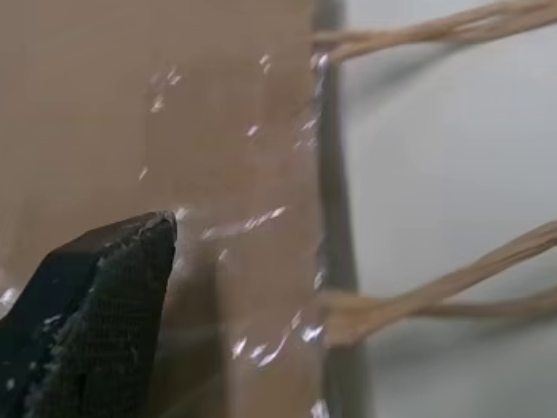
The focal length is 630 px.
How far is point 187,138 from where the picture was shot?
13.2 centimetres

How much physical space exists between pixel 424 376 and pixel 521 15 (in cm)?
8.7

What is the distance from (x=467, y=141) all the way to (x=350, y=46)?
0.044m

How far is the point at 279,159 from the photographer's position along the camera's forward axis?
12.6 centimetres

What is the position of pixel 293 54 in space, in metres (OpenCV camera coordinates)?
(0.004, -0.036, 0.145)

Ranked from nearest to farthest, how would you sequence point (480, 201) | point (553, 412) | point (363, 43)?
point (553, 412) → point (480, 201) → point (363, 43)

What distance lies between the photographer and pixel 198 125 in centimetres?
13.4

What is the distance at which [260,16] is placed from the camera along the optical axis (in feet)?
0.502

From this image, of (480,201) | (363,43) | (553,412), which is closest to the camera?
(553,412)

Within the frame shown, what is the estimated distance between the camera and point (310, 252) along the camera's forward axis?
110mm

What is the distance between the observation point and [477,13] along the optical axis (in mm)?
145

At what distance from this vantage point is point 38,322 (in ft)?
0.231

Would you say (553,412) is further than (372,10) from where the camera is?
No

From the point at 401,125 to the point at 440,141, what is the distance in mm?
13

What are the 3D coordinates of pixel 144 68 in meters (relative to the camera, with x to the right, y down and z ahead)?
(-0.030, -0.032, 0.144)

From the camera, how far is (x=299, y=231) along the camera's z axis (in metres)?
0.113

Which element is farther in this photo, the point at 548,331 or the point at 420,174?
the point at 420,174

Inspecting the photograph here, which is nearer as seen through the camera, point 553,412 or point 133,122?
point 553,412

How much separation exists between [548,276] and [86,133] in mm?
95

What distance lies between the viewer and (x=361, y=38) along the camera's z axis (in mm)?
158

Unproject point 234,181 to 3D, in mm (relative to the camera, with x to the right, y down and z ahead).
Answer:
(-8, -5, 123)

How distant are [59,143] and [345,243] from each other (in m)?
0.063

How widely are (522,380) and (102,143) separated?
92 millimetres
